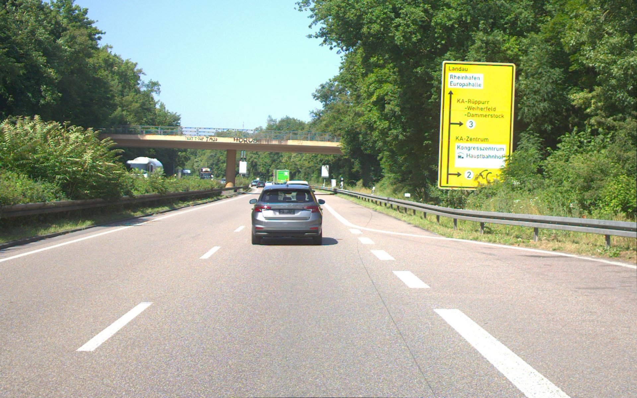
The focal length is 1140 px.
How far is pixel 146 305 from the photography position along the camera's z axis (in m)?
13.7

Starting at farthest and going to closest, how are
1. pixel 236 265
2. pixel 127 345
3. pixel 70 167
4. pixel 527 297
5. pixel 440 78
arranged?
pixel 440 78 > pixel 70 167 > pixel 236 265 > pixel 527 297 > pixel 127 345

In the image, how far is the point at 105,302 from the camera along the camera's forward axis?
1403 centimetres

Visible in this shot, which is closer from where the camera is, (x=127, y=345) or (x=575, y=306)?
(x=127, y=345)

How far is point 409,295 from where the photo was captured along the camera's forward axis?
15357mm

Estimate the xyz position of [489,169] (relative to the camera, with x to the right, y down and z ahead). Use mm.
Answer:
(7211, -1062, 47274)

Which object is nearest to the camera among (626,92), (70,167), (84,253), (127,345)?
(127,345)

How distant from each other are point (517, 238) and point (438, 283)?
39.9 feet

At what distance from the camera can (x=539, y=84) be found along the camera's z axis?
47.6 m

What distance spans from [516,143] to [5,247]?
27663 mm

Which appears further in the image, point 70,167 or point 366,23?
point 366,23

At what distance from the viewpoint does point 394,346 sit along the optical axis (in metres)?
10.6

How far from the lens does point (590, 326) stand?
1221 cm

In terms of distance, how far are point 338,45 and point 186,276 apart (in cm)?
3785

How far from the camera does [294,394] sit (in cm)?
807

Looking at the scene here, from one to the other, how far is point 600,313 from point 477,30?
4158 cm

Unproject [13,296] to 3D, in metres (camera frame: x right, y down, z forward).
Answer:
(-3.88, 1.29, 14.57)

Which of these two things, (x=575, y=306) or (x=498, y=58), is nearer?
(x=575, y=306)

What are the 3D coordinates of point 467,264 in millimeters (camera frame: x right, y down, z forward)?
(2815, 1278, 21143)

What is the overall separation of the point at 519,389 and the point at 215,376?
234cm

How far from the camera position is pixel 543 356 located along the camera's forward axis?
394 inches

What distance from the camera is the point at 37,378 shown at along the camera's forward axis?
8687 millimetres

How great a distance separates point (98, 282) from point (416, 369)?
8.62m
